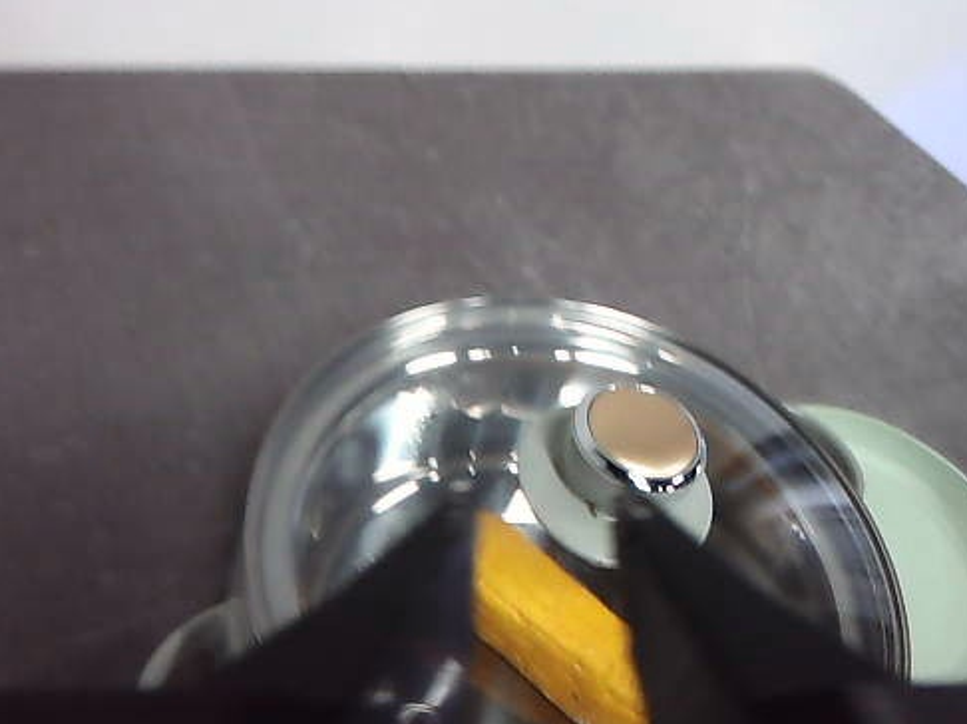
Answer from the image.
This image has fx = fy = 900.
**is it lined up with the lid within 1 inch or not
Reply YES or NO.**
NO.

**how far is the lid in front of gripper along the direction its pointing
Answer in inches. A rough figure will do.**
7 inches.

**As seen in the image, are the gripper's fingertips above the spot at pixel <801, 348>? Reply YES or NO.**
NO.

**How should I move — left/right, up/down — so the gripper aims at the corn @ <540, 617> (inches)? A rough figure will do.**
0 inches to the left / 6 inches down.

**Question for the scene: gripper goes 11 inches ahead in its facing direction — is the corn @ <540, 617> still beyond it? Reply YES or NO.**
NO.

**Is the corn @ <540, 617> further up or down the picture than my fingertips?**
Down.

